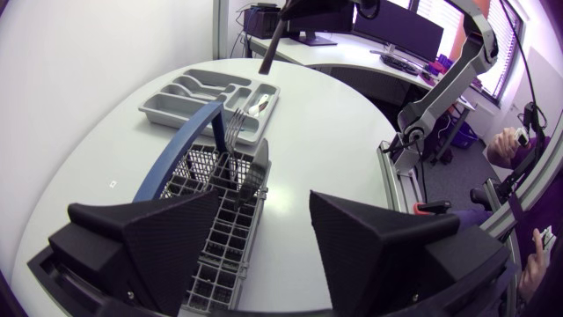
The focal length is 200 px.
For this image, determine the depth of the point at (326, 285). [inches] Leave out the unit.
10
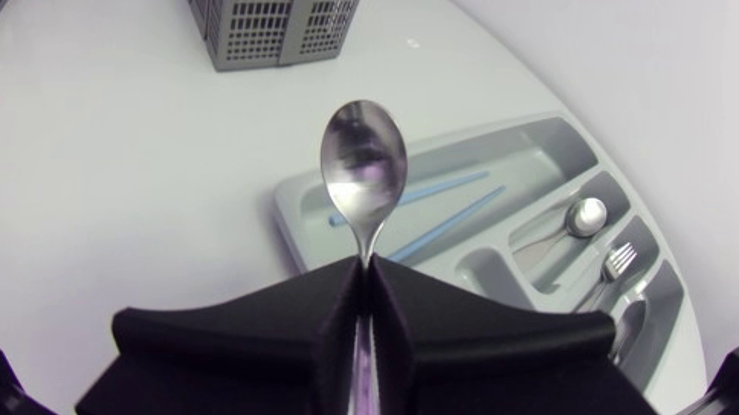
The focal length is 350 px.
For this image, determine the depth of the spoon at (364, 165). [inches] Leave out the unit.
4
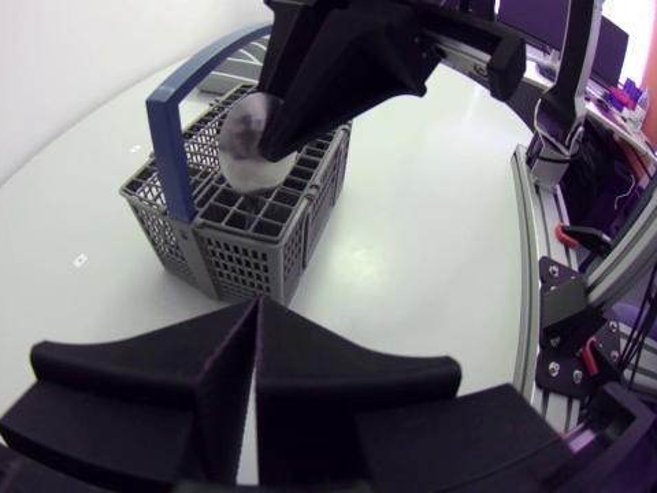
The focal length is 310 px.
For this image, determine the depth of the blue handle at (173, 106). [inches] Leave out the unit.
5
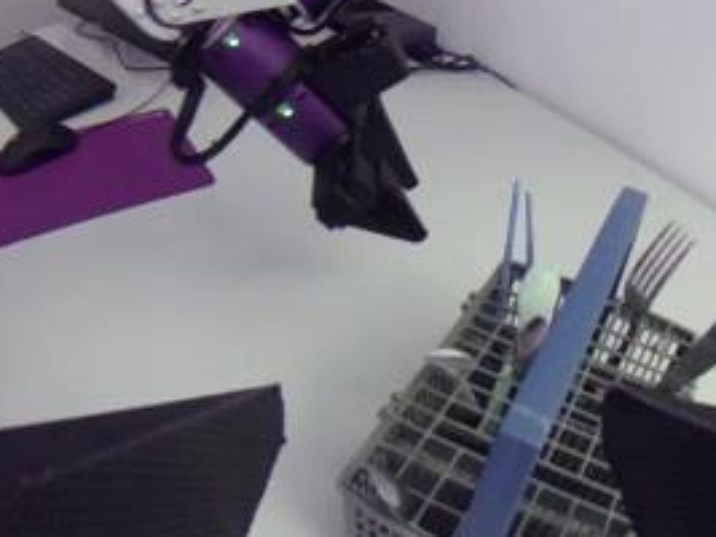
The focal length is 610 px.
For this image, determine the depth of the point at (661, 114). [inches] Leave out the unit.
30
